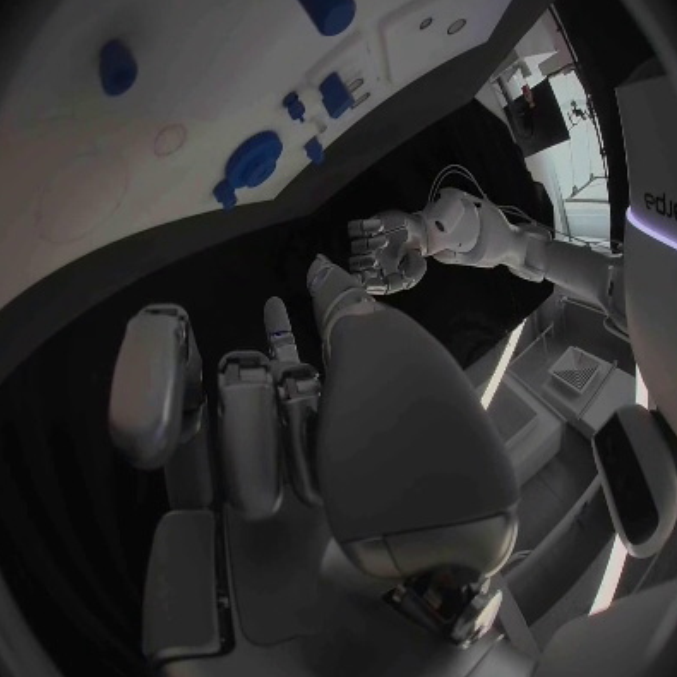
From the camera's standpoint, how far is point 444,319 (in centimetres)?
118.9

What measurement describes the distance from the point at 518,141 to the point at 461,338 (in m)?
1.17

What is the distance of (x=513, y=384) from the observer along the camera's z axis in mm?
2145

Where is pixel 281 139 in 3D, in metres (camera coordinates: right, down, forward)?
(-0.061, -0.170, 0.208)

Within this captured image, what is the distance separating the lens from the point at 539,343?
2499mm

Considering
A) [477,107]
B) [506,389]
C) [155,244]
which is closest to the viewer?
[155,244]

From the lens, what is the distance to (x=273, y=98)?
0.14 metres

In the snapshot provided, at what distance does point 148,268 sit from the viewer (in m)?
0.24

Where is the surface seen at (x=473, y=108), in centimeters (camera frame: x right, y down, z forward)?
(79.9, -108.7, 96.4)

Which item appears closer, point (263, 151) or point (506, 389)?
point (263, 151)

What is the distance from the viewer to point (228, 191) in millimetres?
206

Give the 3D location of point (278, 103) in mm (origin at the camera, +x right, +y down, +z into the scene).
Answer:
(-50, -154, 149)

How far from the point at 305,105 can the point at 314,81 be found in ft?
0.10

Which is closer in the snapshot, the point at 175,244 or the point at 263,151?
the point at 263,151

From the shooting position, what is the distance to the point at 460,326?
1.22 m

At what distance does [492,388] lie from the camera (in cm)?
168.1

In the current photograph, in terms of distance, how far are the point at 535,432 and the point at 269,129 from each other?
2.65 m

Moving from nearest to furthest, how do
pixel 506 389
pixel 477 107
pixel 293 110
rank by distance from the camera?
pixel 293 110 < pixel 477 107 < pixel 506 389

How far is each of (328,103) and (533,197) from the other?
1673mm

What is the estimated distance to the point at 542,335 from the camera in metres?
2.50

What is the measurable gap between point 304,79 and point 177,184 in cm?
12.3

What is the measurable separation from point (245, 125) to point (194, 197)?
80 millimetres

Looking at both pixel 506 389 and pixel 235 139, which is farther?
pixel 506 389
